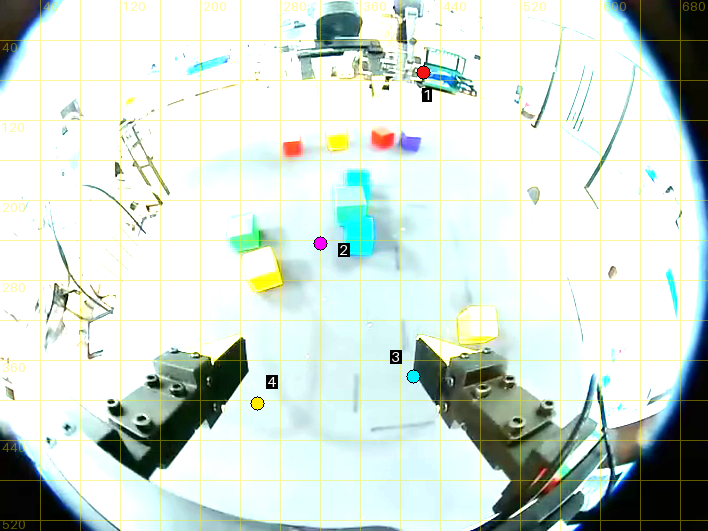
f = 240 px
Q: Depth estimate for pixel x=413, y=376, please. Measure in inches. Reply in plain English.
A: Maybe 7.5 inches.
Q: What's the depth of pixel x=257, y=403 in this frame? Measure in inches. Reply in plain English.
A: Around 7.0 inches.
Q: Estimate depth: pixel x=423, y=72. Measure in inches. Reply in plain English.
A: Close to 107.6 inches.
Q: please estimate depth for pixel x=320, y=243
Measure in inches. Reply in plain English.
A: About 10.7 inches.
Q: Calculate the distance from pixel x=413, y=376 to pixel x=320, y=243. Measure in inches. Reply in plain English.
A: Somewhere around 6.9 inches.
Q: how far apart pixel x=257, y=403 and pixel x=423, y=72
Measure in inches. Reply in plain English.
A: Around 169.7 inches, point to point.
